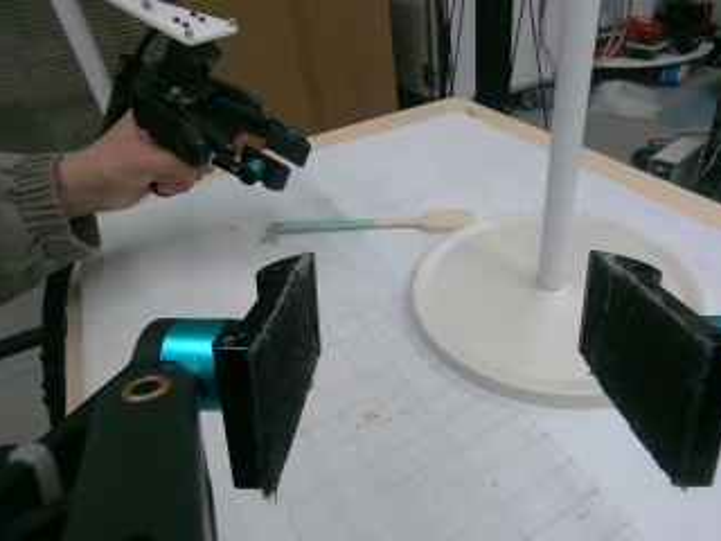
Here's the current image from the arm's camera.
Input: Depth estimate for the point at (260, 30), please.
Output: Approx. 1.750 m
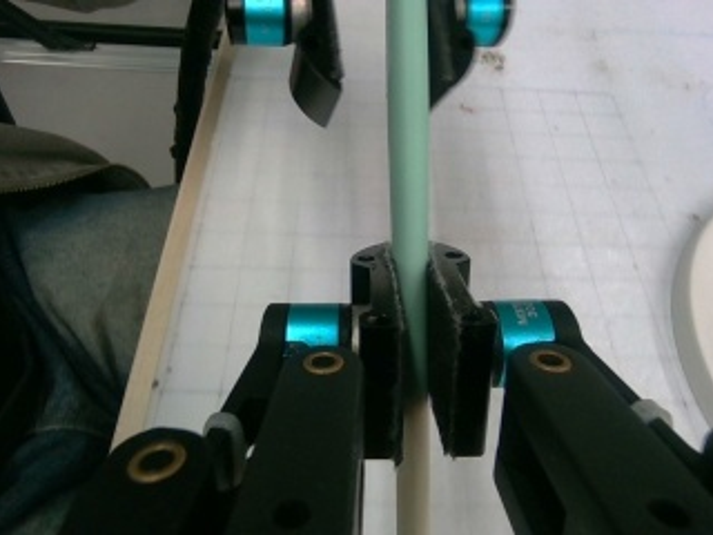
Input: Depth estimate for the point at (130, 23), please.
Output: Approx. 1.416 m
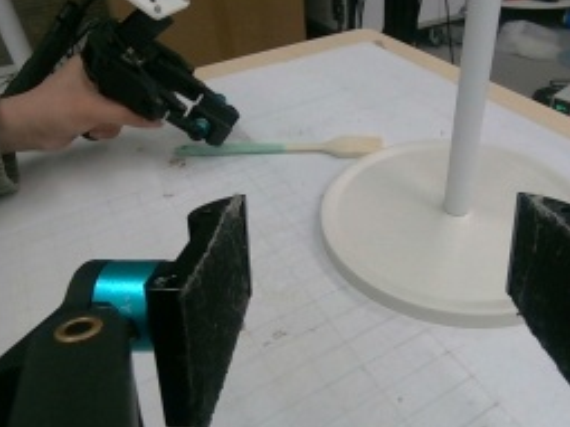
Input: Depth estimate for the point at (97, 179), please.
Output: Approx. 0.470 m
